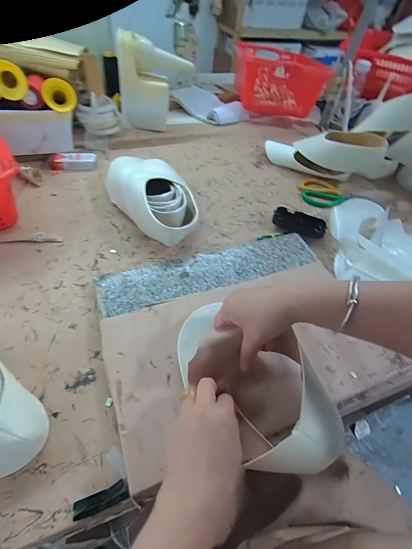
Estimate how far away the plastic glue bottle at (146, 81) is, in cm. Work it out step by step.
Edge pixels: (140, 35), (140, 129)
Physical span ≈ 24.6 cm
Apparent span = 129 - 35 = 94 px
Focal length ≈ 280 px
Depth = focal length * physical span / apparent span = 280 * 24.6 / 94 = 73.3 cm
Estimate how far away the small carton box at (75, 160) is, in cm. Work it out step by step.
Edge pixels: (48, 161), (97, 161)
Physical span ≈ 11.8 cm
Apparent span = 97 - 48 = 49 px
Depth = focal length * physical span / apparent span = 280 * 11.8 / 49 = 67.4 cm
